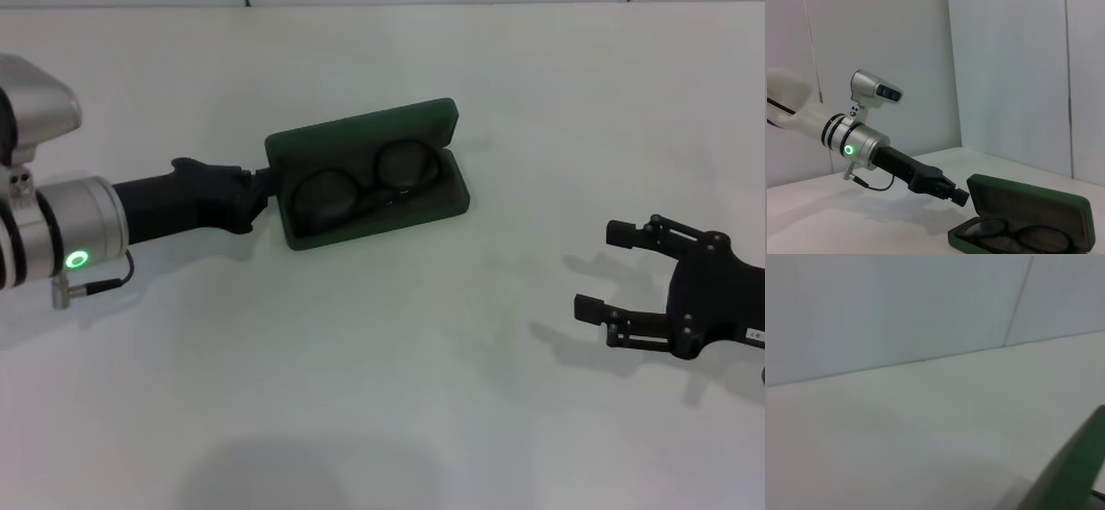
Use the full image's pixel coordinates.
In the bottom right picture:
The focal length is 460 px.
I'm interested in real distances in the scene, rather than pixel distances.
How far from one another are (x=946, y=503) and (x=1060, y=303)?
405 millimetres

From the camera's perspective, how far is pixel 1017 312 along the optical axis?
1.827 feet

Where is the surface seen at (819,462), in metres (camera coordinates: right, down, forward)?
(-0.077, 0.052, 0.301)

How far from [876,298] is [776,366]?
3.98 inches

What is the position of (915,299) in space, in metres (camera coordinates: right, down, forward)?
(-0.019, -0.078, 0.427)

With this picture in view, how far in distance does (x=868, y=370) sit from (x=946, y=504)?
0.179m

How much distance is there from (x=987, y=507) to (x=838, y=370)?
0.603 ft

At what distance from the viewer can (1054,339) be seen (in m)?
0.659

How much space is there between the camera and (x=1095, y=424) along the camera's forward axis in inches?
10.30

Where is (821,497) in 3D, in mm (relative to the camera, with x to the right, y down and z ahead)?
(-68, 68, 273)

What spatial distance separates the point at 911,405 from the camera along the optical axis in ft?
1.289

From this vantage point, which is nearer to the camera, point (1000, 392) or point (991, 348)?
point (1000, 392)

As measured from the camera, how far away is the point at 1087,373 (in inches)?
22.44

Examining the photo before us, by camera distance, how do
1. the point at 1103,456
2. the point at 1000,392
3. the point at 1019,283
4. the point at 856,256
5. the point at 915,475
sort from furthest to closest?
the point at 1019,283 → the point at 1000,392 → the point at 856,256 → the point at 915,475 → the point at 1103,456

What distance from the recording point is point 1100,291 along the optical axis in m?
0.689

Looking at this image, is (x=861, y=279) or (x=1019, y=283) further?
(x=1019, y=283)

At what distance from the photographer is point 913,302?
1.402 feet

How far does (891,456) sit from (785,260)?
157mm

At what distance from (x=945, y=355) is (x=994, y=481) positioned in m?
0.202

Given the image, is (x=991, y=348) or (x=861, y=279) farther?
(x=991, y=348)

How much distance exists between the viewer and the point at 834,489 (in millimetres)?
282

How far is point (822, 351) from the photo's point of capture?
0.383m

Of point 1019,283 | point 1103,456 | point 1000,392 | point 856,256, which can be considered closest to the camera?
point 1103,456
